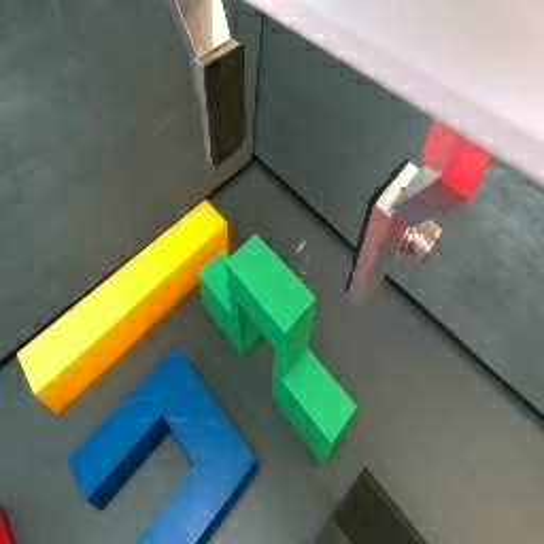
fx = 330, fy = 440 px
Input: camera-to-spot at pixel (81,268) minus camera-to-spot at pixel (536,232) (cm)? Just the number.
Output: 4.9
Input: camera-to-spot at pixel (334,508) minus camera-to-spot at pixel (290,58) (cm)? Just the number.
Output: -15.6
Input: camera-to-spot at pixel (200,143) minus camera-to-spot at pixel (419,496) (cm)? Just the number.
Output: 13.5
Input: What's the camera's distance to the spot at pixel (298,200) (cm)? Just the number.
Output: 41.3
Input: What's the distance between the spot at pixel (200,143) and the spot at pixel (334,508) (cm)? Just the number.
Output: 31.6
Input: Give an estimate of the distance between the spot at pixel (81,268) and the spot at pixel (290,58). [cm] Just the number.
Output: 30.3
